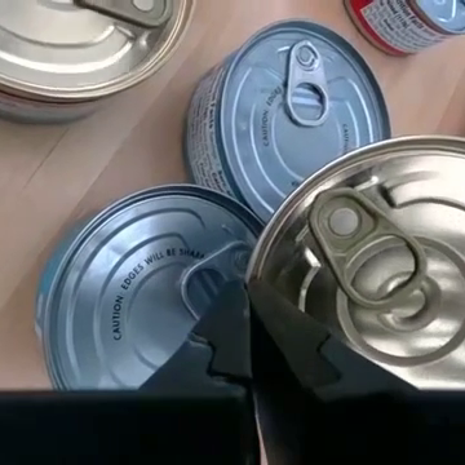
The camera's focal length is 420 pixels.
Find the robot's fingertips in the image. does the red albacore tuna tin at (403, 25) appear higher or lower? higher
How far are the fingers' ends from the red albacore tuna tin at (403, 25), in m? 0.184 m
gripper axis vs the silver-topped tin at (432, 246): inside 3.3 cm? no
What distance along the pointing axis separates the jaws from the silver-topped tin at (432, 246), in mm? 18 mm
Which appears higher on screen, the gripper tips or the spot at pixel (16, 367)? the gripper tips
